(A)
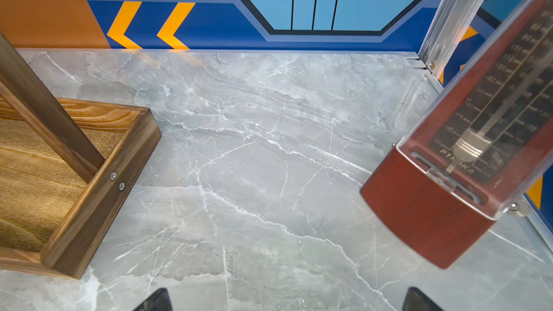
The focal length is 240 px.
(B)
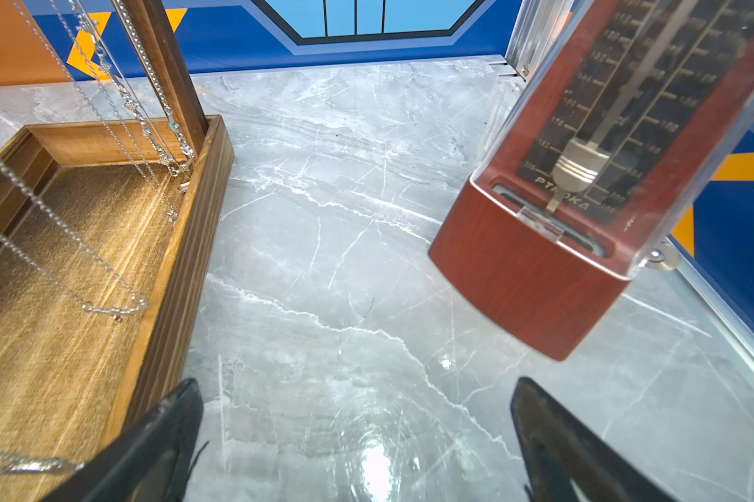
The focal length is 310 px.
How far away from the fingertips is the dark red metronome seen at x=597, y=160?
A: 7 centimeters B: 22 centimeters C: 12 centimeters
C: 12 centimeters
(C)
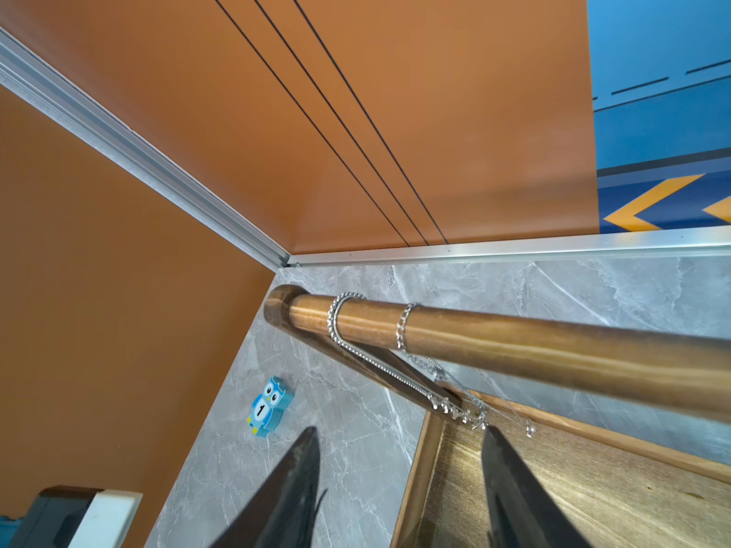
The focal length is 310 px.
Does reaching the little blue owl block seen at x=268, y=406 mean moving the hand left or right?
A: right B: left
B: left
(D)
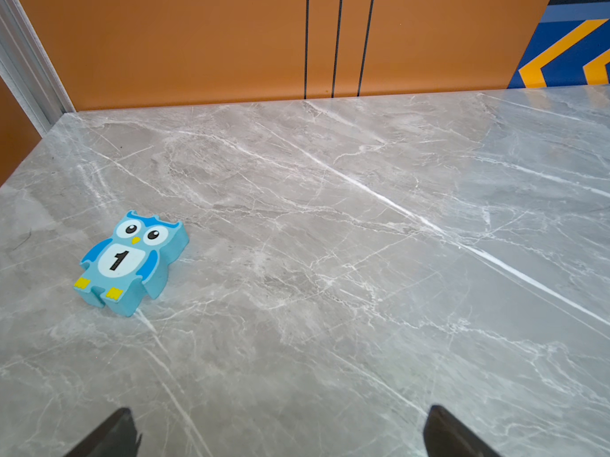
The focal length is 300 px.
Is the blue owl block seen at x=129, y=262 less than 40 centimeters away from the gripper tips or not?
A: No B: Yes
B: Yes
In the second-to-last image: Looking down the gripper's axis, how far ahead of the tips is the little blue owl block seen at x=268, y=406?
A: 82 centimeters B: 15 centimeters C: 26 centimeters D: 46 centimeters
C: 26 centimeters
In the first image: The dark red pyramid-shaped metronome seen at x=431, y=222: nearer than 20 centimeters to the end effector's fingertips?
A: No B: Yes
B: Yes
